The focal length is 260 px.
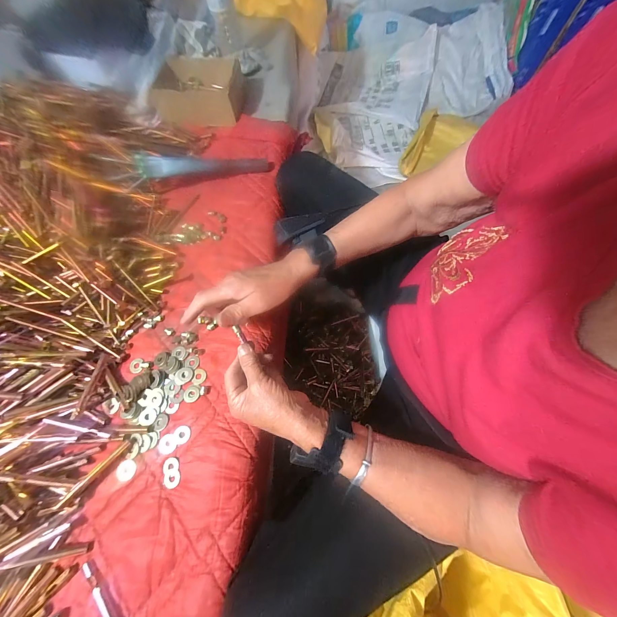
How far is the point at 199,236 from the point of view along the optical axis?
483 mm

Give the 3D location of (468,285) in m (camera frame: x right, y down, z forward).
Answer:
(0.150, -0.022, 0.244)

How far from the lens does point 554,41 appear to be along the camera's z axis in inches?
42.25

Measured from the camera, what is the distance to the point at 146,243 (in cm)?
47.4

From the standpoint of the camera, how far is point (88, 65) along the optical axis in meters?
0.630

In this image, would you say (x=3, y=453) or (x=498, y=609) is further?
(x=498, y=609)

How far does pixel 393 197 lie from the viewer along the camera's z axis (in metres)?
0.346

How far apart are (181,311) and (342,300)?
524mm

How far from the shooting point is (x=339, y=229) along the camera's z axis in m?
0.347

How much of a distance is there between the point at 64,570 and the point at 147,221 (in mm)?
510

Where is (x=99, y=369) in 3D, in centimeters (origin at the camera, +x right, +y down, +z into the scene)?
(-30.6, 9.0, 38.2)

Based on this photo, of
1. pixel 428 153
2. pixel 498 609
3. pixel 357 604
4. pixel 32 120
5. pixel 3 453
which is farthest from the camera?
pixel 428 153

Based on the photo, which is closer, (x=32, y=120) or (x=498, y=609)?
(x=498, y=609)

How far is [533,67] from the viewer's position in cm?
113.9

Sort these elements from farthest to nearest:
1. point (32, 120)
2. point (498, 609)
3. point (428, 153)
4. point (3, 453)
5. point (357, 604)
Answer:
point (428, 153), point (32, 120), point (498, 609), point (3, 453), point (357, 604)

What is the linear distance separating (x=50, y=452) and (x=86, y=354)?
129mm

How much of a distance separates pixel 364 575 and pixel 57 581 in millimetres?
348

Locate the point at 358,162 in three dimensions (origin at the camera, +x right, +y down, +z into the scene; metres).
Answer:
(0.216, -0.629, 1.129)

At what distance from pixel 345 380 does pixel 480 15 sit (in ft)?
5.335

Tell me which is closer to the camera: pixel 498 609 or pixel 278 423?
pixel 278 423

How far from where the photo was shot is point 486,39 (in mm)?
1105

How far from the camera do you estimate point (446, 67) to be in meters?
1.134

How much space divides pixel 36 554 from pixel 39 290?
339 mm
